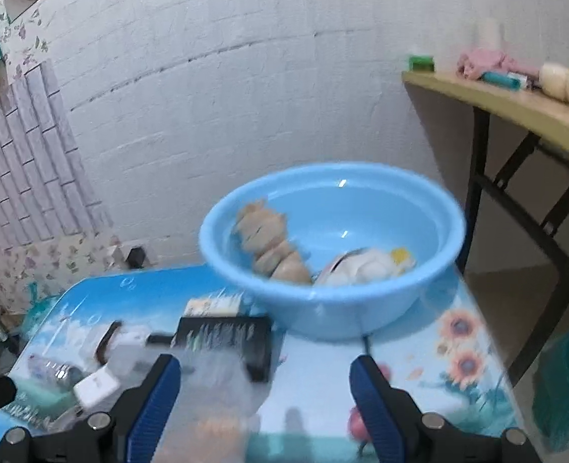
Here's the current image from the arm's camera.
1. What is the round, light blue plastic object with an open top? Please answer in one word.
Basin
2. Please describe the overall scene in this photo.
A light blue basin containing soft toys stands on a table with a blue, white and floral surface, with assorted small items cluttered on the left side. Dark gripper fingers are visible along the bottom edge. Behind the table is a white painted brick wall, and another table with dark legs and several items on top stands at the right.
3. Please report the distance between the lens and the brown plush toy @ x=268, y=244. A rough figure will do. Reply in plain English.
I'd estimate 29 cm.
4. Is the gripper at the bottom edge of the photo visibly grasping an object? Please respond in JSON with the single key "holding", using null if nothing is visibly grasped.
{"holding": null}
